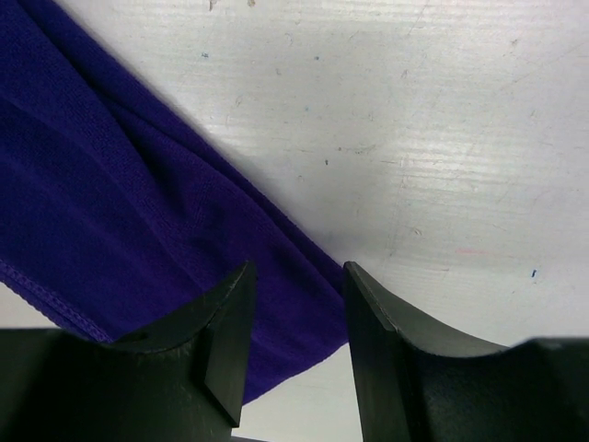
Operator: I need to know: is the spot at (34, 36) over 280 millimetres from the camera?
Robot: no
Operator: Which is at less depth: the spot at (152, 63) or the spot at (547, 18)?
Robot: the spot at (547, 18)
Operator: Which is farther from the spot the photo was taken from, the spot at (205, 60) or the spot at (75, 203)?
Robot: the spot at (75, 203)
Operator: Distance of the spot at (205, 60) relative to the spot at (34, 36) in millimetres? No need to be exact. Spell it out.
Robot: sixty-six millimetres
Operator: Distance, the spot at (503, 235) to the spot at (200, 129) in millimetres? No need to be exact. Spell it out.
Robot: one hundred forty-five millimetres
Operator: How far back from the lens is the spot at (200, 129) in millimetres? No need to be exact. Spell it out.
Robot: one hundred fifty-nine millimetres
